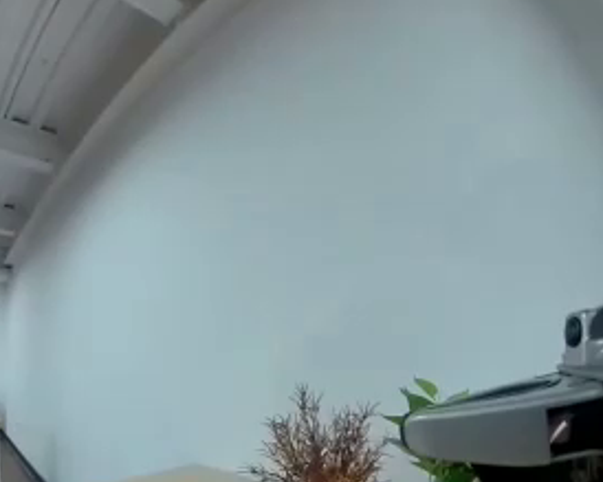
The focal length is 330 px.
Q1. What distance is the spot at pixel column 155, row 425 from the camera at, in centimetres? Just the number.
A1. 111.9

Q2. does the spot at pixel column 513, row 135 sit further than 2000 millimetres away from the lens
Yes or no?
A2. no

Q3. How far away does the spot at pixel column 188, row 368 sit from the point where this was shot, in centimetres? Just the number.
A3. 110.1

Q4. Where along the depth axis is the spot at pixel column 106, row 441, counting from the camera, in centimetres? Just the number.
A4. 130.2

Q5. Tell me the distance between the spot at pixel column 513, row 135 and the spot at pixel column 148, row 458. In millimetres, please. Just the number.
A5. 1640

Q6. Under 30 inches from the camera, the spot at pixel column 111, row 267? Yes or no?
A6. no

